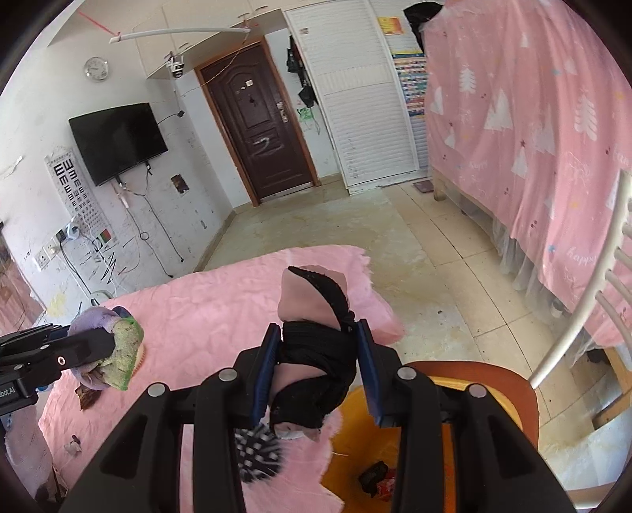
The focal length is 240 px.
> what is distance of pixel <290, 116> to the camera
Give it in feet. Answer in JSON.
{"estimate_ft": 7.7}
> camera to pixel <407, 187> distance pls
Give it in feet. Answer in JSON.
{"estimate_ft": 6.9}
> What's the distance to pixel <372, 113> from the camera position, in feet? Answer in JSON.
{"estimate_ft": 6.0}
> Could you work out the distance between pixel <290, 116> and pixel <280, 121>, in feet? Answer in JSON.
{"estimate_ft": 0.5}
